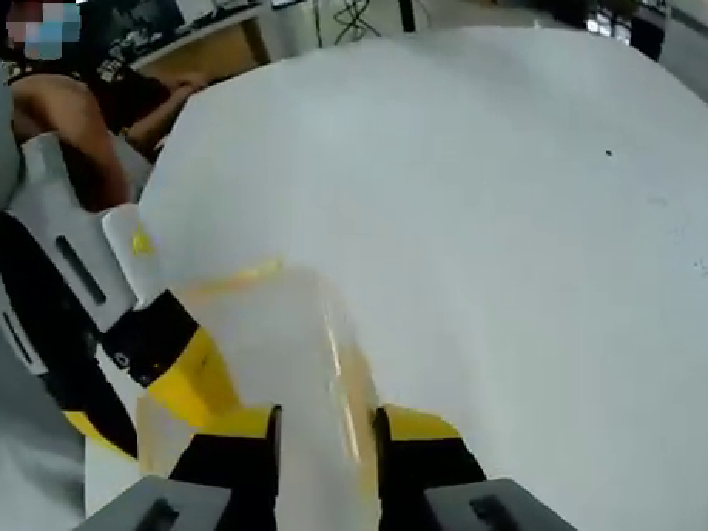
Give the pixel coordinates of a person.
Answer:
(79,105)

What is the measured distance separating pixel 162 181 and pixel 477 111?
42.2 centimetres

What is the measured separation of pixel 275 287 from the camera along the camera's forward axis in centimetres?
24.9

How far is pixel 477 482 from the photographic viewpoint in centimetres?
6.2

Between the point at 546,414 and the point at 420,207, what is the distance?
0.19 m

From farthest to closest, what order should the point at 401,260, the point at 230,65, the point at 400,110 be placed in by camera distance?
the point at 230,65 > the point at 400,110 > the point at 401,260

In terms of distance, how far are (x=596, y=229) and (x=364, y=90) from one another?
0.35 meters

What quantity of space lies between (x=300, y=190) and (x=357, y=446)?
9.19 inches

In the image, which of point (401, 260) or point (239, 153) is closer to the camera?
point (401, 260)

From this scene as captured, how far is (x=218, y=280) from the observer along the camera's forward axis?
0.26 meters

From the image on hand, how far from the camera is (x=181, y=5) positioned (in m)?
1.86

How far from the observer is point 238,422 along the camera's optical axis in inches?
3.46

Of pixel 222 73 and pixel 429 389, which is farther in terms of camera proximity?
pixel 222 73

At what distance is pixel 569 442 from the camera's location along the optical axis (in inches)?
5.79

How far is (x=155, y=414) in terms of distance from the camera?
19.6 centimetres

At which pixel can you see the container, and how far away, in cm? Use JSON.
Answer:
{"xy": [279, 337], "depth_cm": 22.4}

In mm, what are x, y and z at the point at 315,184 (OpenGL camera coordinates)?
(-37, 79, -311)

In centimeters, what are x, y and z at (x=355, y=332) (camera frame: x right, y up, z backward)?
(0.1, -4.5, -21.7)

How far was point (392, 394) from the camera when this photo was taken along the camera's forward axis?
0.621ft
